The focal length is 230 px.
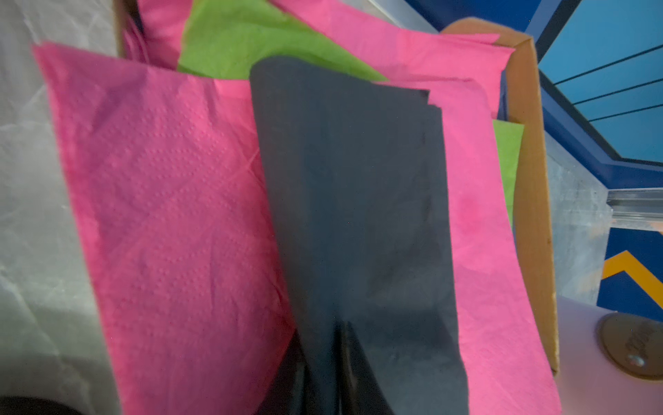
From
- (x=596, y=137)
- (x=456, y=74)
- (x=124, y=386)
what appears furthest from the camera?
(x=596, y=137)

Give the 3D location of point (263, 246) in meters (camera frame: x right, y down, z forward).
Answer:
(-0.022, 0.016, 0.085)

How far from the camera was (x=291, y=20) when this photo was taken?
0.09 meters

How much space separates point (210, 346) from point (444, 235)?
11.5 centimetres

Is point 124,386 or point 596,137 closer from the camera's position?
point 124,386

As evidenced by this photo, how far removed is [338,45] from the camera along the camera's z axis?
101 mm

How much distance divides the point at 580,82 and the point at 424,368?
0.931 feet

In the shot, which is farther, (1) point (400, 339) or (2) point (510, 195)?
(2) point (510, 195)

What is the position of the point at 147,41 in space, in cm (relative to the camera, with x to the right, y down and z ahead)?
(-5.6, -4.7, 7.3)

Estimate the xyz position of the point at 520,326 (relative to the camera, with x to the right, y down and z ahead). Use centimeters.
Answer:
(12.0, 7.2, 14.1)

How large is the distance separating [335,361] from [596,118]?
356 mm

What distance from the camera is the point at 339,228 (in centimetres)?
9.3

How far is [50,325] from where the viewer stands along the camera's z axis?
103mm

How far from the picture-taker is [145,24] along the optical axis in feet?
0.23

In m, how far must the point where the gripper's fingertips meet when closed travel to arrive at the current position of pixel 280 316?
0.02

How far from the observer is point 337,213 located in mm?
94

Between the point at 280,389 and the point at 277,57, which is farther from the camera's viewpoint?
the point at 277,57

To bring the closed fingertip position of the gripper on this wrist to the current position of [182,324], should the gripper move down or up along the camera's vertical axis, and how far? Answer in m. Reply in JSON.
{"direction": "up", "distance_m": 0.018}

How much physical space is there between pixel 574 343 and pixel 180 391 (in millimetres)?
234

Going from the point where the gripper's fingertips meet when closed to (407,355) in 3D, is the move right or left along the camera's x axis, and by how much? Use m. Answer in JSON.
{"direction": "right", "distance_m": 0.037}

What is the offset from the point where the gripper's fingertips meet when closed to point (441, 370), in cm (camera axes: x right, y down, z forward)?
(5.5, 2.2, 1.2)

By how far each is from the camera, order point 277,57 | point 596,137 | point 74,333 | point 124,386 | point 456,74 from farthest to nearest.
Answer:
point 596,137 → point 456,74 → point 74,333 → point 277,57 → point 124,386

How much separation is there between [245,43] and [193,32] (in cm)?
1.6

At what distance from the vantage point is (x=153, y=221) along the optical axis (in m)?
0.07

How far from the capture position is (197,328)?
6.8 cm

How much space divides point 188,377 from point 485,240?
15.9 centimetres

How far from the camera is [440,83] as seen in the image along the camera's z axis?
0.13m
